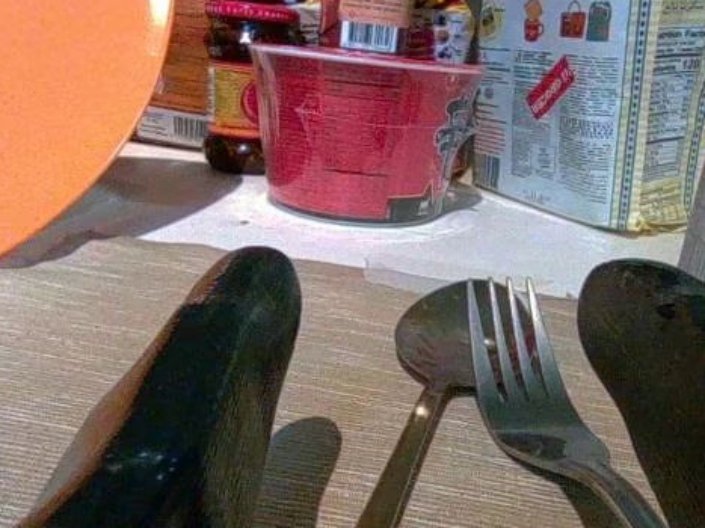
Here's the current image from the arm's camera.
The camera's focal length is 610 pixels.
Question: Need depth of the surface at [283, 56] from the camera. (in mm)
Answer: 289

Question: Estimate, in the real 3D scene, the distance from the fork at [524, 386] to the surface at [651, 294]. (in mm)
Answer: 78

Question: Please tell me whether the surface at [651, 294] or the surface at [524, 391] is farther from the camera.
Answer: surface at [524, 391]

